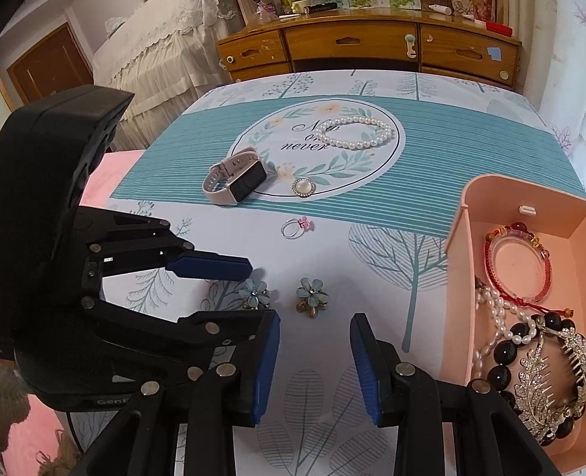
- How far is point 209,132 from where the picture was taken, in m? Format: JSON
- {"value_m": 0.361}
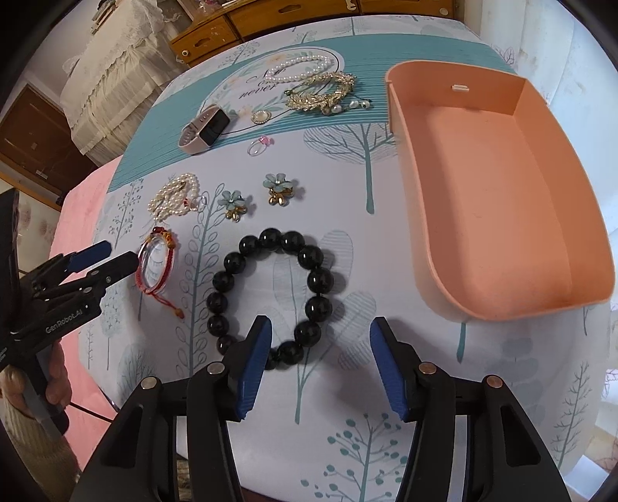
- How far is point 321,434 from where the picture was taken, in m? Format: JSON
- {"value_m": 0.119}
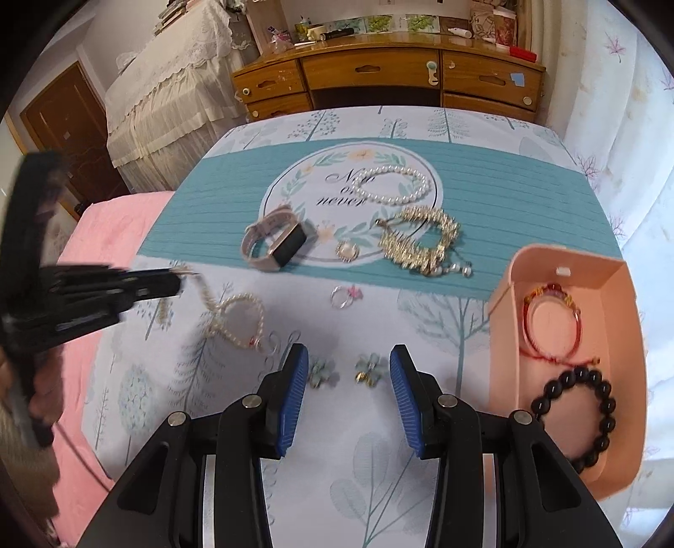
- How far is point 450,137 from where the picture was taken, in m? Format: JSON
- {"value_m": 0.294}
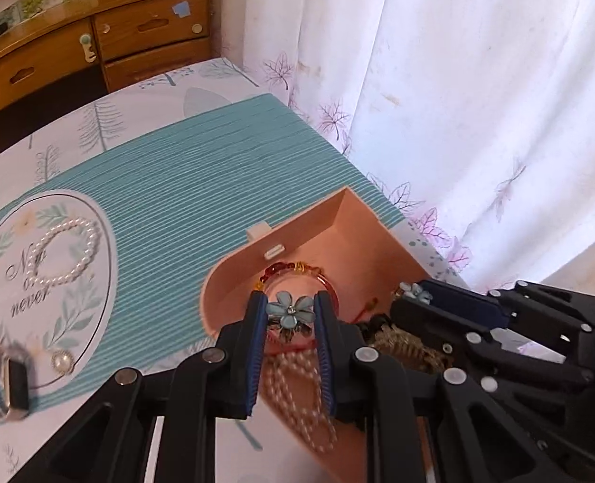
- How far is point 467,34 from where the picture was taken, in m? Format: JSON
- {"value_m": 0.202}
